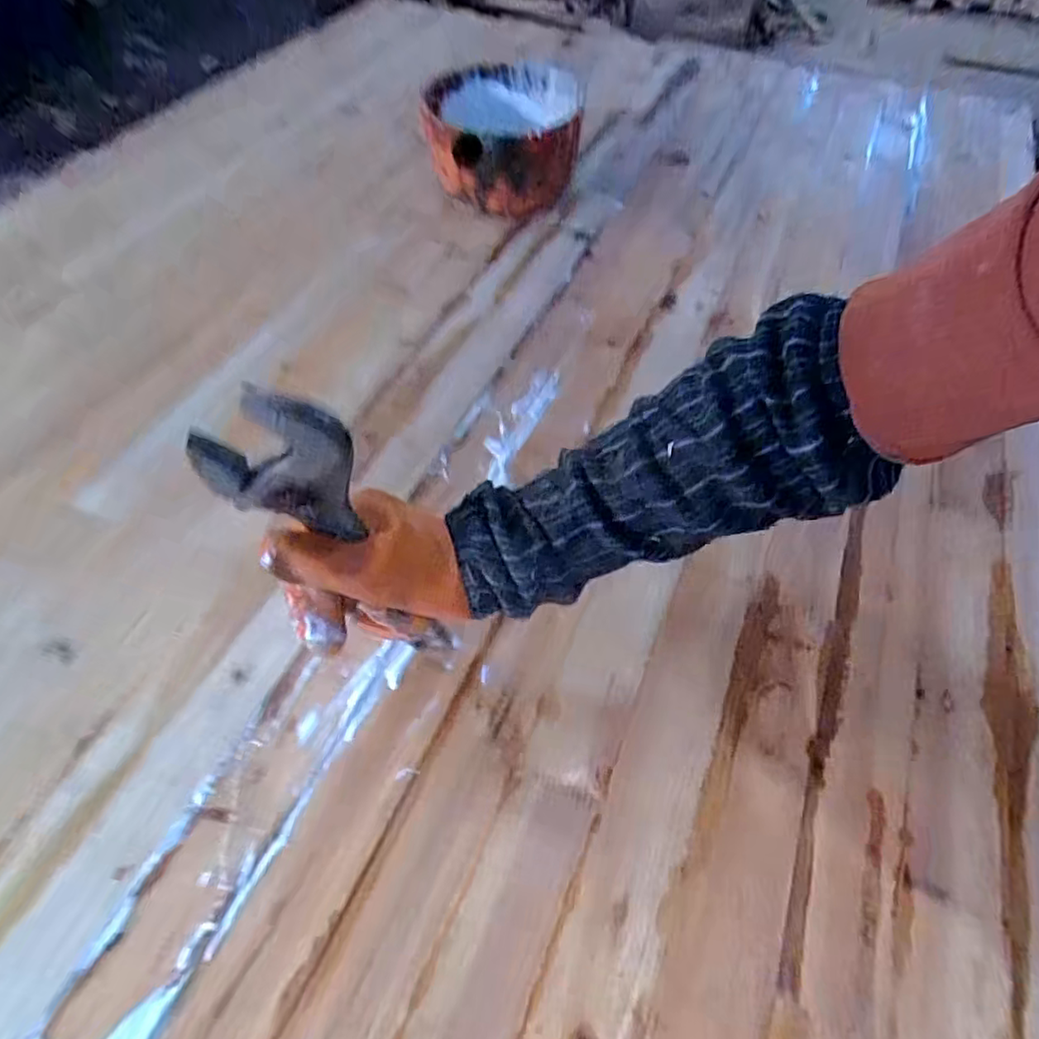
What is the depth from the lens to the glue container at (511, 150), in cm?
78.9
